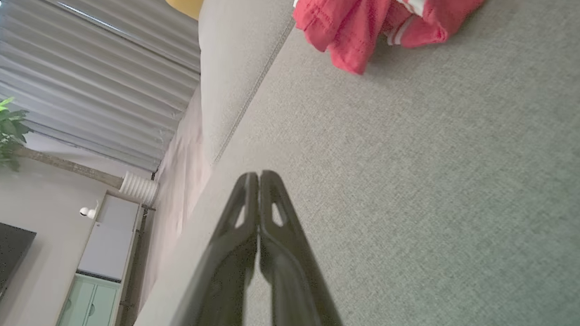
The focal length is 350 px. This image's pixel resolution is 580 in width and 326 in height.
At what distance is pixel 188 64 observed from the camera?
3679mm

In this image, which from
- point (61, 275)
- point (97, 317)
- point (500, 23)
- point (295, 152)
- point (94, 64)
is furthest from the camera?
point (94, 64)

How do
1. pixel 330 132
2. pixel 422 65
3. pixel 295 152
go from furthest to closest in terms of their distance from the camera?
pixel 295 152
pixel 330 132
pixel 422 65

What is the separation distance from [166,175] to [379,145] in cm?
339.3

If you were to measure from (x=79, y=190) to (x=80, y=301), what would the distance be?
1.442 metres

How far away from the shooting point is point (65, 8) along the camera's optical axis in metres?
3.123

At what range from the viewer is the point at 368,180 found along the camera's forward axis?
0.218 meters

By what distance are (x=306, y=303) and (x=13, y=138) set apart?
12.293 ft

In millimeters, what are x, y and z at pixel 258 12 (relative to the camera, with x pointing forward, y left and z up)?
(710, 66, 314)

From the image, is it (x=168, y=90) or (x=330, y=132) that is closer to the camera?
(x=330, y=132)

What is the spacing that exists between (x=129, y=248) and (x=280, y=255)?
2956 millimetres

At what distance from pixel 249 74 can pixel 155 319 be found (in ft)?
1.484

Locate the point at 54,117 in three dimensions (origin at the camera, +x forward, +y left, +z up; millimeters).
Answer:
(3586, 2617, 504)

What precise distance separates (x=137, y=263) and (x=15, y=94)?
2.271 meters

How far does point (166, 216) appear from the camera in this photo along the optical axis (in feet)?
8.691

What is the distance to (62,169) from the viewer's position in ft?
10.720

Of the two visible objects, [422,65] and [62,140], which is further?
[62,140]

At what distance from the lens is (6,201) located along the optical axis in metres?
2.651

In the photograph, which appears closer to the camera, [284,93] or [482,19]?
[482,19]

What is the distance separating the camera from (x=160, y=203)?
3075 millimetres

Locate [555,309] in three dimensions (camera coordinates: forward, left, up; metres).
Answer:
(0.134, -0.097, -0.054)

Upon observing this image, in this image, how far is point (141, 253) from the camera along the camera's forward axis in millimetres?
2965

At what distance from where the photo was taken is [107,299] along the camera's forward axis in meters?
2.229
